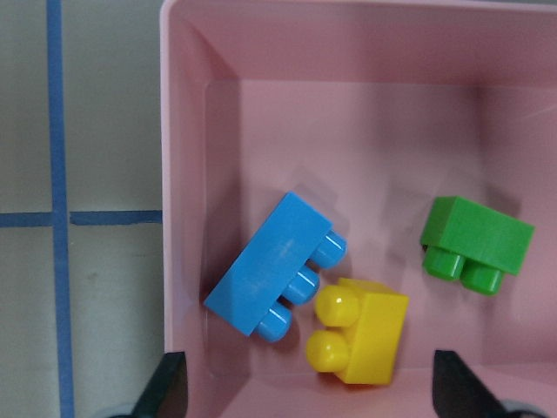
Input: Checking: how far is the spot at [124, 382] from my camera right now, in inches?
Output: 11.5 inches
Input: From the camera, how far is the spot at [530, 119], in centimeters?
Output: 31.4 centimeters
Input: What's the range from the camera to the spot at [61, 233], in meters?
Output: 0.288 meters
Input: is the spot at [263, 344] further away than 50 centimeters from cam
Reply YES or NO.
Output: NO
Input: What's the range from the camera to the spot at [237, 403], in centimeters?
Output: 26.3 centimeters
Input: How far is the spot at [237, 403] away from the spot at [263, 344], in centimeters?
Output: 4.7 centimeters
